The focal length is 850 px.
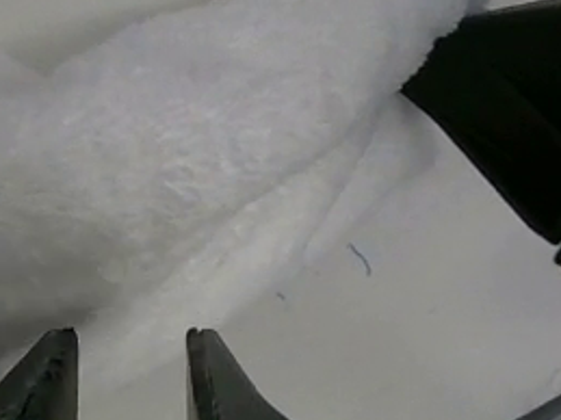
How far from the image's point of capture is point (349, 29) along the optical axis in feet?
0.763

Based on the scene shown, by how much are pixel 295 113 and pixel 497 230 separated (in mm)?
228

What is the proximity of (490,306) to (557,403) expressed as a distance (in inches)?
5.91

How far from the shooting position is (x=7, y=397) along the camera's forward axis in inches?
4.20

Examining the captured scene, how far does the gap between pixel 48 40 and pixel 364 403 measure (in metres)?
0.236

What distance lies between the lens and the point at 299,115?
215mm

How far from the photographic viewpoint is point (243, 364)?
0.308 m

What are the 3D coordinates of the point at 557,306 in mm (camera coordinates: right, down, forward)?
(155, 54, 498)

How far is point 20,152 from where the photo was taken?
0.167 metres

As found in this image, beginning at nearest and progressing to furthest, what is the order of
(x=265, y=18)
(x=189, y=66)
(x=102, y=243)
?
(x=102, y=243) < (x=189, y=66) < (x=265, y=18)

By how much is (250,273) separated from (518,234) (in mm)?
241

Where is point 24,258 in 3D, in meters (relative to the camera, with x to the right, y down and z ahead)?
(-0.053, 0.010, 0.169)

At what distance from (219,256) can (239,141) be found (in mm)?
32

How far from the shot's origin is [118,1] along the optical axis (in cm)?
21.5

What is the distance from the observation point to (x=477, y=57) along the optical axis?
0.242 meters

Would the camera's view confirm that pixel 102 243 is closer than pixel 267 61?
Yes

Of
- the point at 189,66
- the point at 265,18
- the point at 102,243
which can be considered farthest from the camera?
the point at 265,18

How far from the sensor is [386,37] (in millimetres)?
240

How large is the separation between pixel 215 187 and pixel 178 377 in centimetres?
10.9

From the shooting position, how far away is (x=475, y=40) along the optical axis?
24.1cm

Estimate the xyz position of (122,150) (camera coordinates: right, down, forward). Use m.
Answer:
(-0.034, -0.013, 0.180)

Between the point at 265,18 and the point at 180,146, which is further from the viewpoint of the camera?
the point at 265,18
